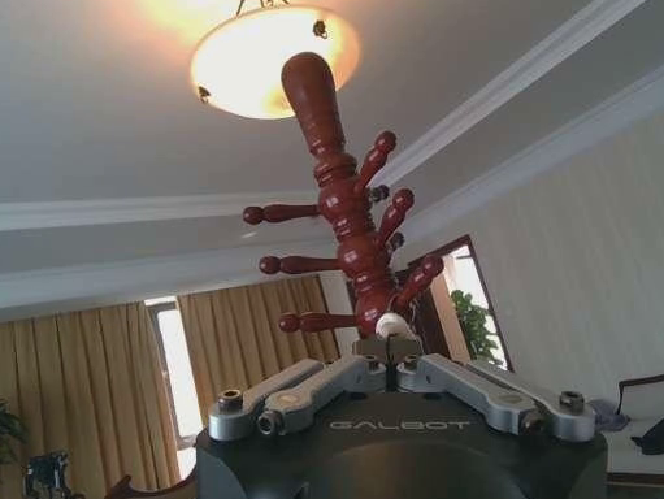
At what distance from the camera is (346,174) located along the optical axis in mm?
798

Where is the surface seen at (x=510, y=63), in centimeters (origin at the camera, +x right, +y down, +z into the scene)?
(100.8, -105.7, 279.2)

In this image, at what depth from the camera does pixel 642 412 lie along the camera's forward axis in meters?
3.317

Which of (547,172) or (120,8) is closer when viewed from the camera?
(120,8)

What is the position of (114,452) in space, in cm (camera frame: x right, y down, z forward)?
(-176.6, 166.1, 428.8)

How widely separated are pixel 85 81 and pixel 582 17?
234.4 cm

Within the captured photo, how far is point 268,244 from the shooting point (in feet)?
15.703

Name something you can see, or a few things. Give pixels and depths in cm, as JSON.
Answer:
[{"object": "red wooden coat stand", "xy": [344, 202], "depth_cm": 78.6}]

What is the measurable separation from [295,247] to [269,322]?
805 mm

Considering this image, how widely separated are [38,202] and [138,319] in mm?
1945

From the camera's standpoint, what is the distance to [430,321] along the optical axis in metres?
5.227

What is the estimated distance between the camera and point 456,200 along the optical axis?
4.763m

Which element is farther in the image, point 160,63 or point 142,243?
point 142,243

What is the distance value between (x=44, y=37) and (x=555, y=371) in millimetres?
3976

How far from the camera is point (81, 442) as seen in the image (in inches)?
166.88

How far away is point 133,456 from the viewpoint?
4.327m

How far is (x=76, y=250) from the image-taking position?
361.4 centimetres

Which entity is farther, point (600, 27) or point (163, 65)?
point (600, 27)
